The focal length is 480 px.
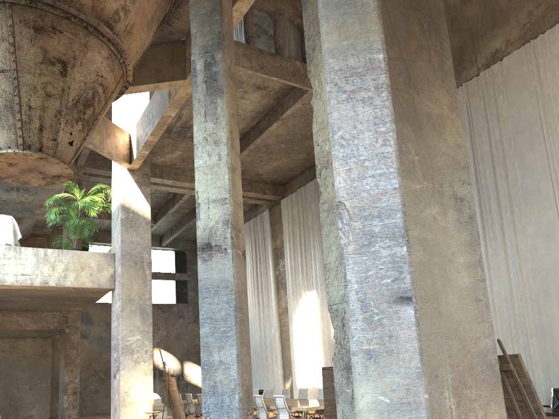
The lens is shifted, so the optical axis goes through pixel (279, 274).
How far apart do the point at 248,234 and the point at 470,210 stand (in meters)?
19.5

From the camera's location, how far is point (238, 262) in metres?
3.95

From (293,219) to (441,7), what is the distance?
15.5 m

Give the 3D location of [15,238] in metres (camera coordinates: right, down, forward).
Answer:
(-5.12, -0.69, 9.31)

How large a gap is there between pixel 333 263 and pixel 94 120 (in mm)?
3159

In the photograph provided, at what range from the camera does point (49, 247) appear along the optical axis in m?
23.9

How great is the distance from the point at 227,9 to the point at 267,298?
1708 centimetres

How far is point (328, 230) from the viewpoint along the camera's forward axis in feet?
12.2

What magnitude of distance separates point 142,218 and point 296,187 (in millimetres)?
11149

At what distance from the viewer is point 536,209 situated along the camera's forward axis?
10867mm

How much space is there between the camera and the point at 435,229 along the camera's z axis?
3.55 metres

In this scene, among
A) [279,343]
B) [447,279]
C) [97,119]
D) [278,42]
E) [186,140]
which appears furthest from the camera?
[279,343]

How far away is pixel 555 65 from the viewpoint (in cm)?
1066

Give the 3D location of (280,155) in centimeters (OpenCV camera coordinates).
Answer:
(5, -442, 1785)

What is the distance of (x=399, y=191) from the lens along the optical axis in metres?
2.30

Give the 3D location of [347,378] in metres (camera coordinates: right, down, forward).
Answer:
(0.49, 0.74, 3.43)

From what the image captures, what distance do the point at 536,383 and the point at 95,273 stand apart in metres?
9.67

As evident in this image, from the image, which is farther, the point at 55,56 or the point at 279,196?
the point at 279,196

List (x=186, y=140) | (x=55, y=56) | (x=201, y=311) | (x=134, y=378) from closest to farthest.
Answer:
1. (x=201, y=311)
2. (x=55, y=56)
3. (x=134, y=378)
4. (x=186, y=140)

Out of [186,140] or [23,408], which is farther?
[23,408]

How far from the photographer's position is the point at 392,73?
144 inches

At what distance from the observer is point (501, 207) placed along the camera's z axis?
1170cm
